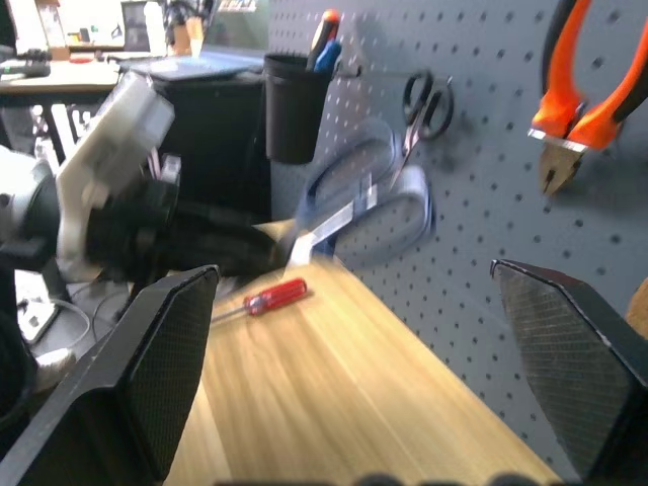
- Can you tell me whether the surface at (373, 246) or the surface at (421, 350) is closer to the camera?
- The surface at (421, 350)
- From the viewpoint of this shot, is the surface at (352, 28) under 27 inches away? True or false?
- True
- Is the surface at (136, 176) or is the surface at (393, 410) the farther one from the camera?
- The surface at (393, 410)
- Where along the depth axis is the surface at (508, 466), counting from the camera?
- 12.6 inches
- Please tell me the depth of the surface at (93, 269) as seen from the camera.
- 8.5 inches
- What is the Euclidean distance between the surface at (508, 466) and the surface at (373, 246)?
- 10.8 inches
